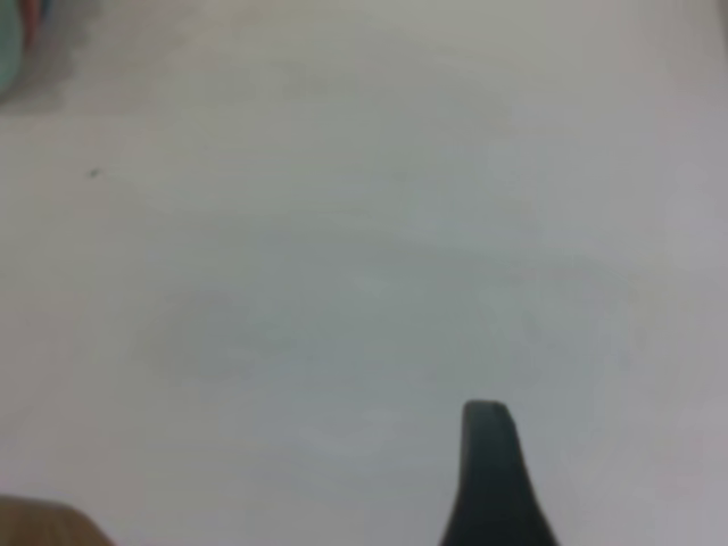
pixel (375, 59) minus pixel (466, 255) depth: 0.103 meters
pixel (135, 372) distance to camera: 0.455 meters
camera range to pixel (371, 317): 0.476 meters
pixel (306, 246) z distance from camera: 0.507 meters
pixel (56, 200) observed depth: 0.527 meters
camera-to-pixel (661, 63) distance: 0.603 meters
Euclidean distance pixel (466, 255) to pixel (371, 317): 0.087 meters
